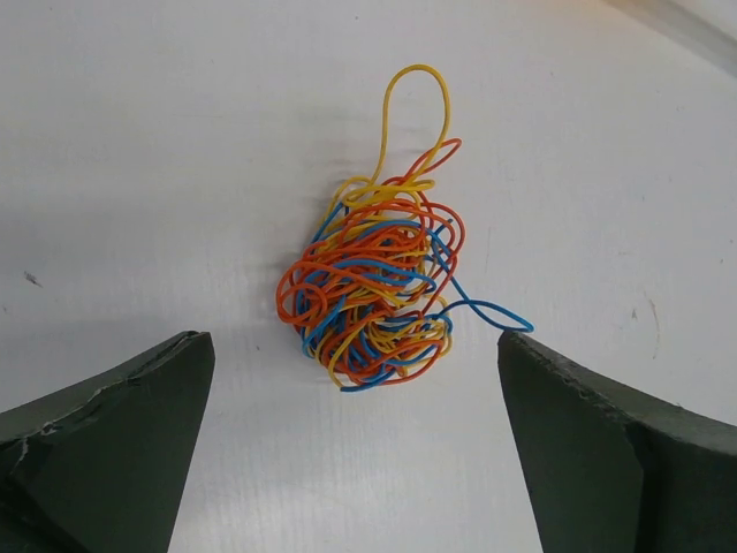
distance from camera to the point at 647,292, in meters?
0.31 m
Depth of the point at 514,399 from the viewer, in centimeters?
14 cm
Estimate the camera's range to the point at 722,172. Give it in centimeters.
34 cm
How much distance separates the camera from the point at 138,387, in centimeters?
10 cm
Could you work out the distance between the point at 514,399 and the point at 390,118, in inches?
6 in
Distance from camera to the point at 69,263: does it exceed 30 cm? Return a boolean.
false
